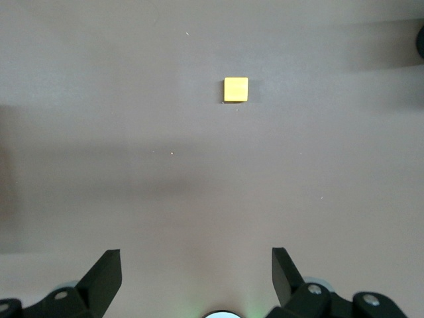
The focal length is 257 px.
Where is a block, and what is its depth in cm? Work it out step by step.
Location: (236, 89)
Edge pixels: (222, 89), (248, 89)
Apparent size = 248 - 222 = 26 px
True size ≈ 5.4 cm
Depth = focal length * true size / apparent size = 257 * 5.4 / 26 = 53.4 cm
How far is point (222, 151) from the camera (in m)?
0.627
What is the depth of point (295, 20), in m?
0.564
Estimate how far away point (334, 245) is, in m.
0.671
